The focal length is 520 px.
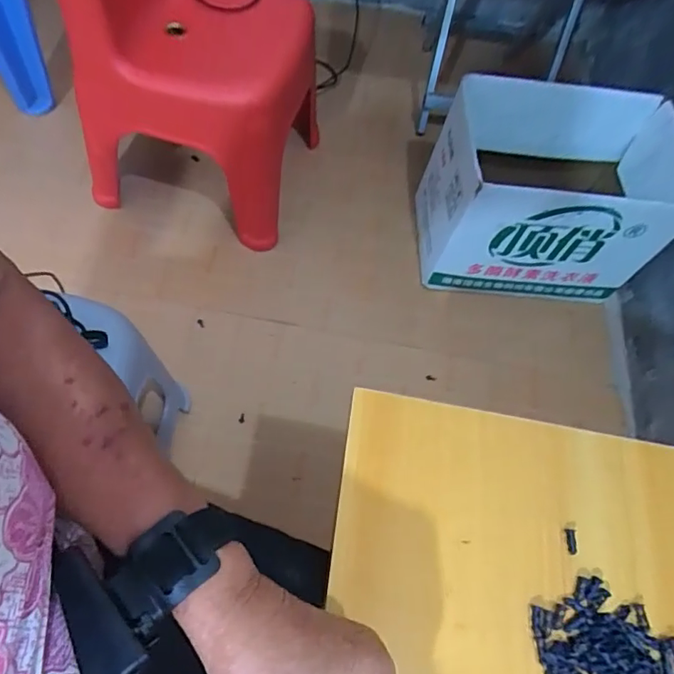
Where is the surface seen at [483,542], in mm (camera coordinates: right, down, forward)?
(100, 145, 362)

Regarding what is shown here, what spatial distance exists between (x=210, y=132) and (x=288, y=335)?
386mm

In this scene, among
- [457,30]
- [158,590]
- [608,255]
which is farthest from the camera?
[457,30]

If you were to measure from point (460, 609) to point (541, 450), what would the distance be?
0.135 m

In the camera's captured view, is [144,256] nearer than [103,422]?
No

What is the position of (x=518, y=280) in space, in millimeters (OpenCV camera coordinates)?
(360, -108, 1110)

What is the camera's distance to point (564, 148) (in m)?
1.181

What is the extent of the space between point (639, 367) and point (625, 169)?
41.3 centimetres

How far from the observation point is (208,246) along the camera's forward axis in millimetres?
1065

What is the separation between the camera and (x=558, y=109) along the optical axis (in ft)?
3.757

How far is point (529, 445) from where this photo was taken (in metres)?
0.403

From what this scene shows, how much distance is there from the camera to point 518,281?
1114mm

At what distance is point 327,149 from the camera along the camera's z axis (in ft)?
4.435

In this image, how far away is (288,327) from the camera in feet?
3.361

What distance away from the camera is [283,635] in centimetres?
22.6

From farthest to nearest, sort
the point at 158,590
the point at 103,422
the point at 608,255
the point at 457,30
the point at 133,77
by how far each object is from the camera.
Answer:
1. the point at 457,30
2. the point at 608,255
3. the point at 133,77
4. the point at 103,422
5. the point at 158,590

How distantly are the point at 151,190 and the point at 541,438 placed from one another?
0.991m

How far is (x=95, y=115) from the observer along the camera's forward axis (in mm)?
957

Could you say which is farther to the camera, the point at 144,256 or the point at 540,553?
the point at 144,256

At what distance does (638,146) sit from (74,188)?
1.167 meters

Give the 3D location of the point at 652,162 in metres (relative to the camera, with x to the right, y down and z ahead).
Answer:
(0.612, -0.336, 1.130)

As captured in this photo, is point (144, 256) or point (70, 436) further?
point (144, 256)

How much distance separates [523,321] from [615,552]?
78.8 centimetres
